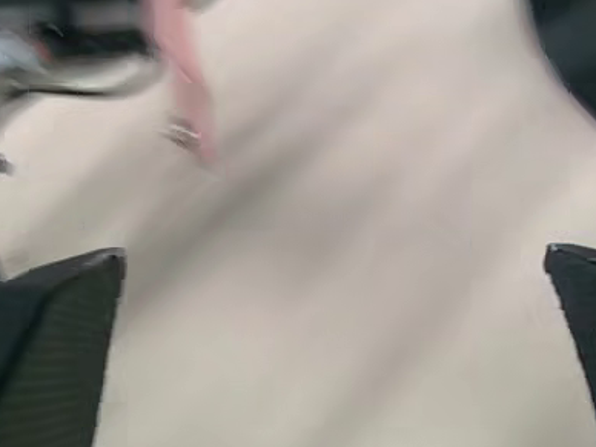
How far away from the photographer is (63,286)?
7.6 centimetres

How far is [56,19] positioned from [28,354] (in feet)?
0.442

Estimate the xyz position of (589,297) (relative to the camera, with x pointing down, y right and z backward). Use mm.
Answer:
(11, 43, -93)

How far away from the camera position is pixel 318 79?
0.365 metres

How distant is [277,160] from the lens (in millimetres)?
335

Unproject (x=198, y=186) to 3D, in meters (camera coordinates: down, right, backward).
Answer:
(-0.022, -0.058, -0.355)

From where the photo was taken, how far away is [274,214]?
310 millimetres

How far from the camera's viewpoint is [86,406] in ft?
0.264

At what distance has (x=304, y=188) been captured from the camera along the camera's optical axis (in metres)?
0.311

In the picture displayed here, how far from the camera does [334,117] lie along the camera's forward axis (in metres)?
0.335

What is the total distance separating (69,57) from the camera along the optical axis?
0.186m

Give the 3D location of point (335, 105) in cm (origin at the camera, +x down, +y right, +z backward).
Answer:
(-6.6, 2.1, -34.1)

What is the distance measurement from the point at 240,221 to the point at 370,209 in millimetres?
74

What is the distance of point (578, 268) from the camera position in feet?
0.316
